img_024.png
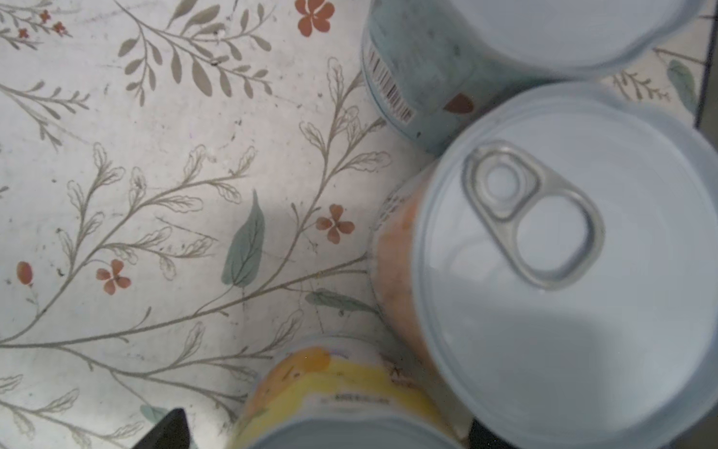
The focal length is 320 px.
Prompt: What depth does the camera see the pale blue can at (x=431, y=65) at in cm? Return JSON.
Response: {"value_cm": 9.2}

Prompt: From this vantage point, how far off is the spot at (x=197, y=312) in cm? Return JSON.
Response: {"value_cm": 11.8}

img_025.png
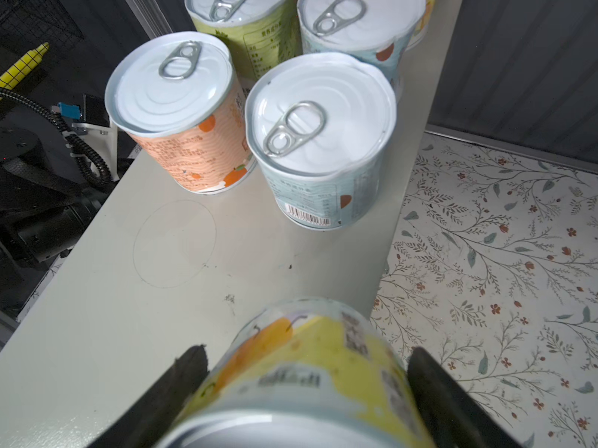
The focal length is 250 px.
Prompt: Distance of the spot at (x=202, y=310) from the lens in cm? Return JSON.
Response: {"value_cm": 16.0}

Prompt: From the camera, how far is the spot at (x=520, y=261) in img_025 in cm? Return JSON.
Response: {"value_cm": 45.9}

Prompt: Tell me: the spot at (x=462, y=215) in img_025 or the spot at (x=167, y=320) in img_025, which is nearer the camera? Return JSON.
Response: {"value": "spot at (x=167, y=320) in img_025"}

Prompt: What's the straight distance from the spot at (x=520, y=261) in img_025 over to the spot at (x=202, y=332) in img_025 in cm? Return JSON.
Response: {"value_cm": 56.2}

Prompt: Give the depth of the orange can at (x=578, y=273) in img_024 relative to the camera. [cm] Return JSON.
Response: {"value_cm": 7.4}

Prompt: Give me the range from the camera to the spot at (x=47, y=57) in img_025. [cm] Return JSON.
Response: {"value_cm": 40.7}

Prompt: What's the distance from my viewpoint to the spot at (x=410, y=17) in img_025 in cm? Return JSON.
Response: {"value_cm": 13.6}

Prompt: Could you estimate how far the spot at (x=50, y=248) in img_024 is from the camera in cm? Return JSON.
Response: {"value_cm": 11.3}

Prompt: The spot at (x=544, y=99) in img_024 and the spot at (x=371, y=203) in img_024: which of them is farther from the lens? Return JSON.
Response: {"value": "spot at (x=371, y=203) in img_024"}

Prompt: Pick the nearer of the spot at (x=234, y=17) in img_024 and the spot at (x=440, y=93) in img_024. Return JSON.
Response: {"value": "spot at (x=440, y=93) in img_024"}

